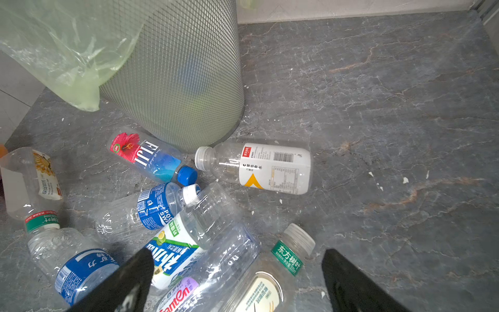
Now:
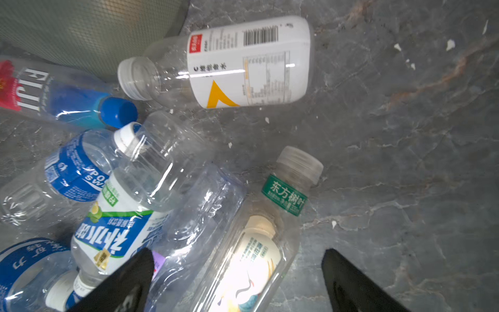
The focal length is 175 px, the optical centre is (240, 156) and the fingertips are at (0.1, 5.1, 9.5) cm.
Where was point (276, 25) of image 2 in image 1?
[292, 153]
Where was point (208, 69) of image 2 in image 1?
[251, 166]
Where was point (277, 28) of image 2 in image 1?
[293, 155]
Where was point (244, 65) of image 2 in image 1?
[272, 170]
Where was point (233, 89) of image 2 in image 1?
[263, 180]
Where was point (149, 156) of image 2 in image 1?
[205, 209]
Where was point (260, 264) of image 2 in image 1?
[265, 303]
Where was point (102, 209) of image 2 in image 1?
[166, 236]
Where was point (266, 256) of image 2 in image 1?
[269, 298]
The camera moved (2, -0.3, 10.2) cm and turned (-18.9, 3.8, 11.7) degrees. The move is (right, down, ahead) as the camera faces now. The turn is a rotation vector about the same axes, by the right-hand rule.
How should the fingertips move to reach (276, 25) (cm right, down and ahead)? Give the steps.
Same point in image 1: (292, 153)
Lens distortion: small, but non-square pixels can throw off triangulation
Depth by eye ~ 13.7 cm
Right of the camera ~ 2.8 cm
Down from the camera ~ -9.6 cm
From the fingertips = (right, down, depth) - fingertips = (2.8, -9.6, 13.7) - (0.1, 5.1, 9.5) = (2.7, -14.7, 4.2) cm
Would the fingertips close on that exact spot? no
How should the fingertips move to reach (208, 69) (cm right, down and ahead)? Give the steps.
Same point in image 1: (251, 166)
Lens distortion: small, but non-square pixels can throw off triangulation
Depth by eye ~ 14.6 cm
Right of the camera ~ -2.7 cm
Down from the camera ~ -6.8 cm
From the fingertips = (right, down, depth) - fingertips = (-2.7, -6.8, 14.6) - (0.1, 5.1, 9.5) = (-2.8, -11.9, 5.1) cm
Would the fingertips close on that exact spot? no
